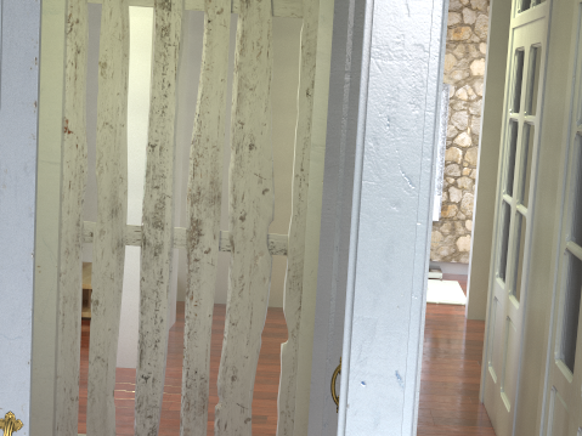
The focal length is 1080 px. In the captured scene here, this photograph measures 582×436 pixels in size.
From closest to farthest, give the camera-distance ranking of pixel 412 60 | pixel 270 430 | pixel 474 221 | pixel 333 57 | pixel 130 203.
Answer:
pixel 412 60 < pixel 333 57 < pixel 270 430 < pixel 130 203 < pixel 474 221

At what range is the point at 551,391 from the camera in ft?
13.3

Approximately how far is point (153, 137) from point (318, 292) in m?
1.87

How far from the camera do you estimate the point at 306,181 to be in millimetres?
4622

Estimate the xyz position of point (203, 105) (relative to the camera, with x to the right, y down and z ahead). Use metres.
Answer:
(-0.37, -0.48, 4.61)

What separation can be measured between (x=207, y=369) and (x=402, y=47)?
10.6ft

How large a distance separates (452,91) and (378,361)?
8.48 metres

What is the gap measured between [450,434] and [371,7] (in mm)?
4009

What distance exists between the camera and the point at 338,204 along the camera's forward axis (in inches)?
116

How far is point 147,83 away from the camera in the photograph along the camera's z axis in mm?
6168

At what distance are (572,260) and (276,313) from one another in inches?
163

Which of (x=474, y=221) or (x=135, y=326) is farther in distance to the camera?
(x=474, y=221)

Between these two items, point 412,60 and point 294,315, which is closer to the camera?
point 412,60

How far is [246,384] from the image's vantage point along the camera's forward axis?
4745 mm

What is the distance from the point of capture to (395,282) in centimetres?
175

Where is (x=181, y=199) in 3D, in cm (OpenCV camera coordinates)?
(-82, -14, 824)

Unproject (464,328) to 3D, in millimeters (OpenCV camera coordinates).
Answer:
(1285, 819, 7877)

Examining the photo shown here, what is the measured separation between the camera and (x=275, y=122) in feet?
26.7

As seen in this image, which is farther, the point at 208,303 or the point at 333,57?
the point at 208,303

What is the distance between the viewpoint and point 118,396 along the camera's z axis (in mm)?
5806

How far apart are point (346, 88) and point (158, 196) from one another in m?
1.92

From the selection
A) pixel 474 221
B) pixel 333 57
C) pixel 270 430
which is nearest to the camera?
pixel 333 57

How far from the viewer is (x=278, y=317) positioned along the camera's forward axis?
7931 mm
